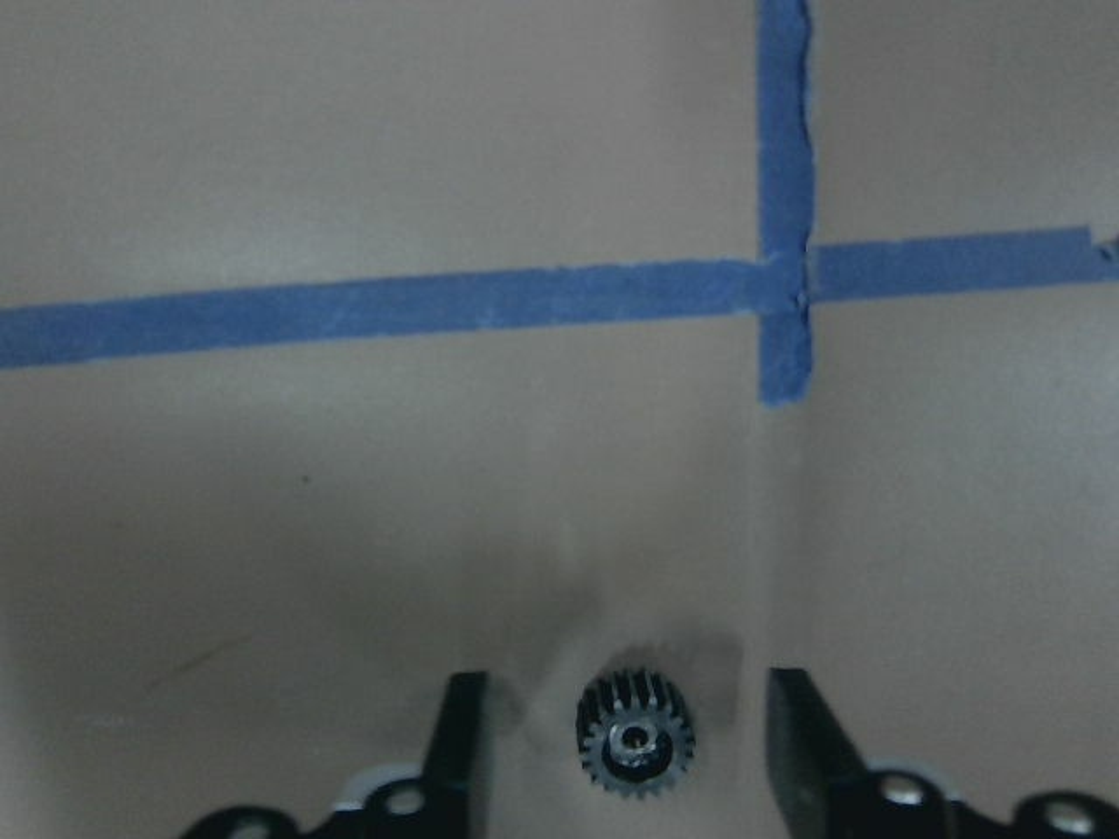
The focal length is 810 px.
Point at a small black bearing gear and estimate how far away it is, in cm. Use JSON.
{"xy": [635, 733], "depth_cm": 15.5}
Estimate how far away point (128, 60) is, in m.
0.130
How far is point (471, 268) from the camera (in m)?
0.140
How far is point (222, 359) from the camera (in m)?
0.141
